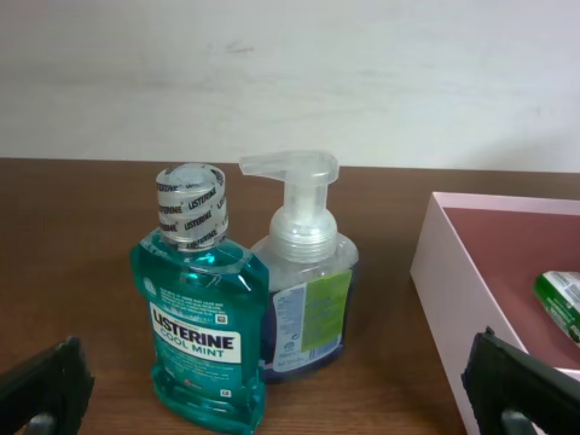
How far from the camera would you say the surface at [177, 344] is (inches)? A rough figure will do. 8
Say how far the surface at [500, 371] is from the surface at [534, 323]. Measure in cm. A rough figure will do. 32
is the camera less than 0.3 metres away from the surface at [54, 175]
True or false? false
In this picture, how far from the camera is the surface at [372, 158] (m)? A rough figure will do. 0.63
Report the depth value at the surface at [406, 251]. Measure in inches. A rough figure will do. 17
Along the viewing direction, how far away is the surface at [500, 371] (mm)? 82
